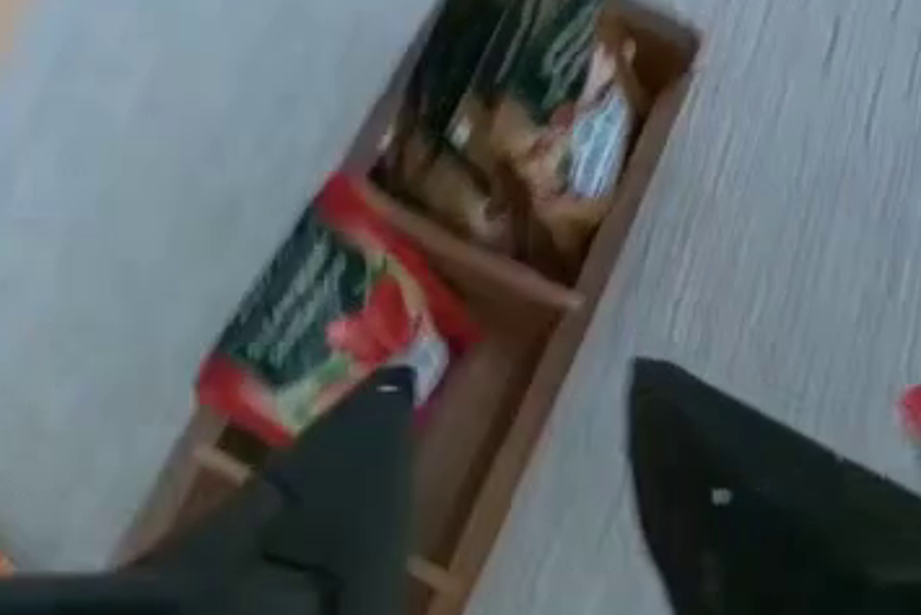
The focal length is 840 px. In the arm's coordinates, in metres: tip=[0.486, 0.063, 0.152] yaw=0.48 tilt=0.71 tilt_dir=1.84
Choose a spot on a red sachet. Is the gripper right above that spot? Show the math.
Red sachet: pixel (325, 312)
Going straight down, the gripper lands at: (379, 470)
Gap right in the picture ≈ -0.020 m
Gap up in the picture ≈ 0.035 m
Picture right, in the arm's axes = (cos(yaw), sin(yaw)) = (cos(0.48), sin(0.48)) = (0.887, 0.462)
Picture up, in the arm's axes = (-sin(yaw), cos(yaw)) = (-0.462, 0.887)
Move = gap right × picture right + gap up × picture up = -0.020 × (0.887, 0.462) + 0.035 × (-0.462, 0.887) = (-0.034, 0.022) m
Target = tip + move = (0.486, 0.063) + (-0.034, 0.022) = (0.452, 0.085) m
Distance to move = √((-0.034)² + 0.022²) = 0.040 m
Lined up (within 0.02 m)? 0.040 ≥ 0.02, so no
